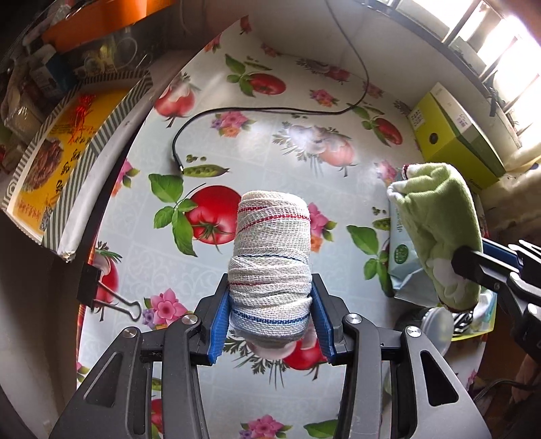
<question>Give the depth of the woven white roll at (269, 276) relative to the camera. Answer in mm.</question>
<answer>Roughly 94 mm from the viewpoint.</answer>
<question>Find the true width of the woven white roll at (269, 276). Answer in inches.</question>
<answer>Looks like 1.6 in.</answer>
